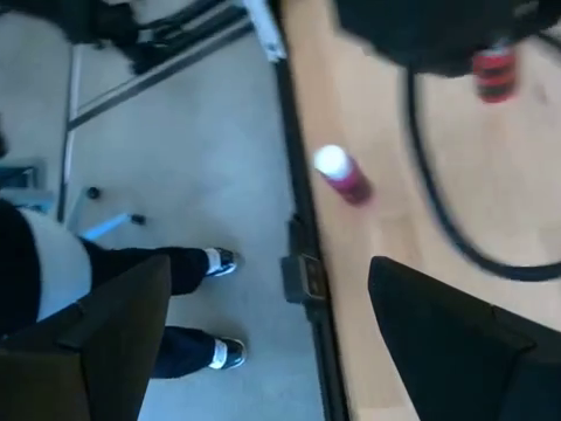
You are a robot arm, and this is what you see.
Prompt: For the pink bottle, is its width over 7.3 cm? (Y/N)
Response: N

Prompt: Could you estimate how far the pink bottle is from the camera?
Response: roughly 34.1 cm

